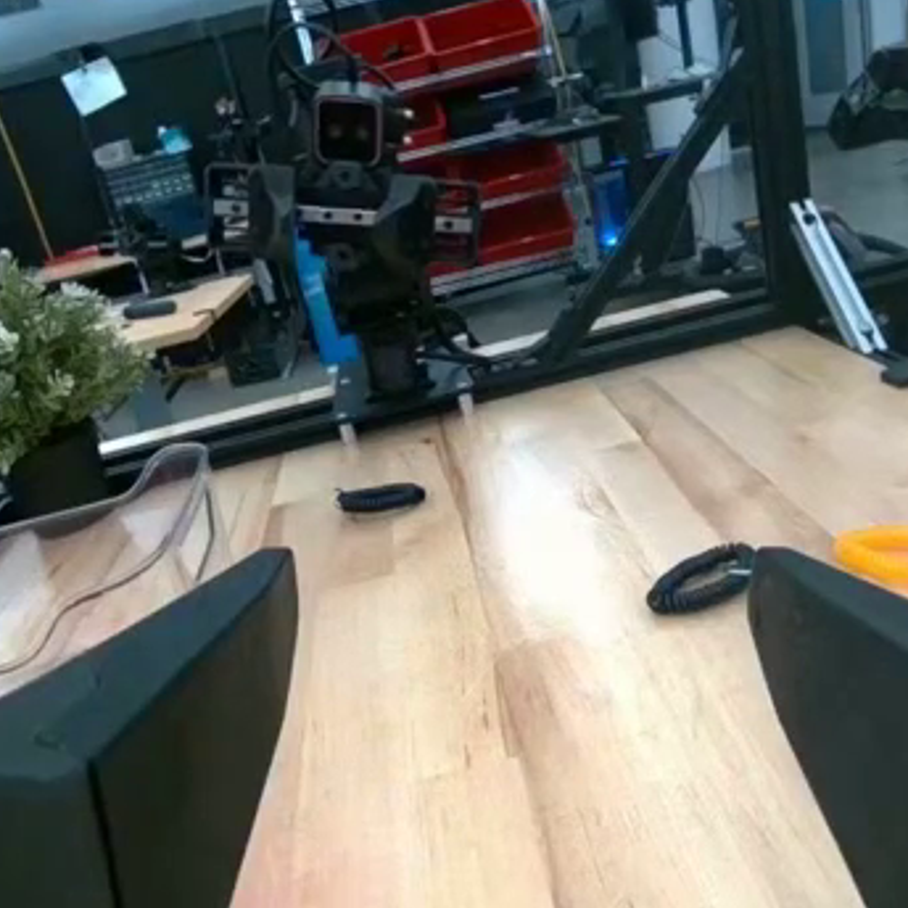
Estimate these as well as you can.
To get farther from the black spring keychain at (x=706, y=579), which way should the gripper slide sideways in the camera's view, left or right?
left
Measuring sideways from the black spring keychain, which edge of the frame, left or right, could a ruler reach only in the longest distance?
left
